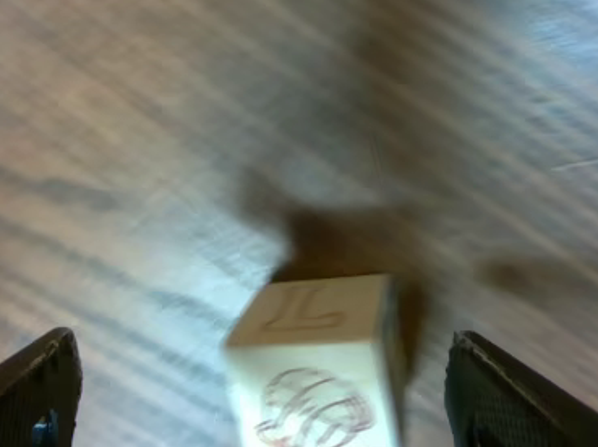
### Is the pale block right of the gripper or left of it?
Confirmed: right.

### Estimate the distance between the camera and the pale block. A rough figure will do.
Somewhere near 95 mm.

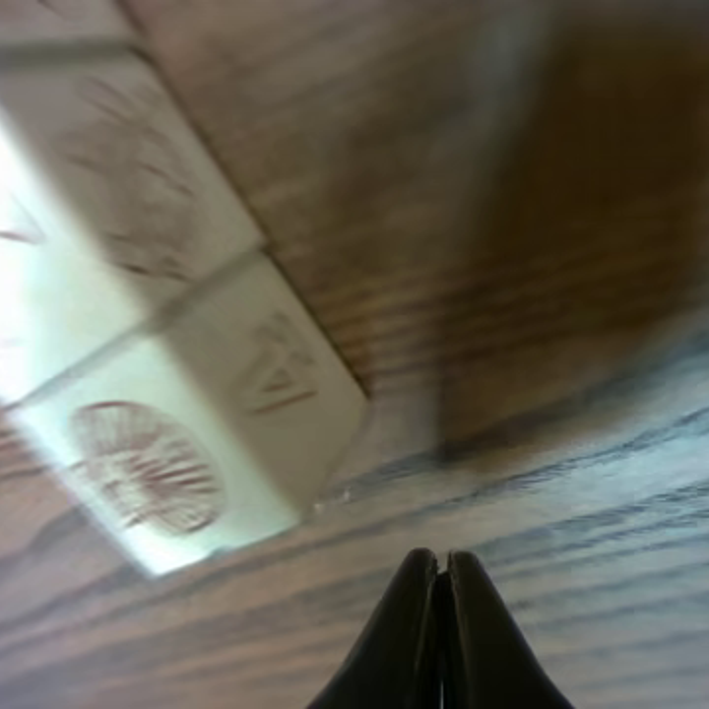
### Is the brown shell drawing at pixel (x=144, y=465) right of the gripper or left of it?
Confirmed: left.

### Estimate the distance between the camera and the brown shell drawing at pixel (x=144, y=465). A rough figure will do.
Somewhere near 79 mm.

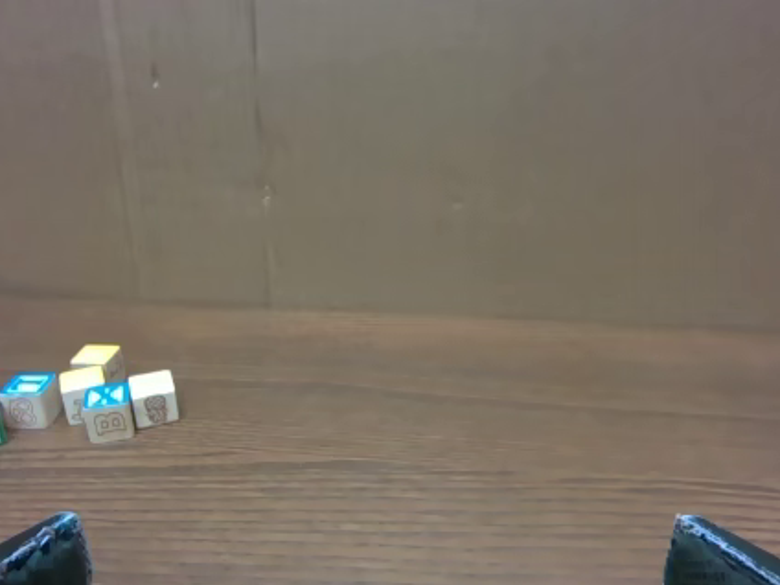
### Is the dog block at pixel (x=151, y=385) right of the gripper or left of it?
Confirmed: left.

### Estimate the distance between the camera and the pale block at pixel (x=107, y=412). A rough figure will do.
Somewhere near 415 mm.

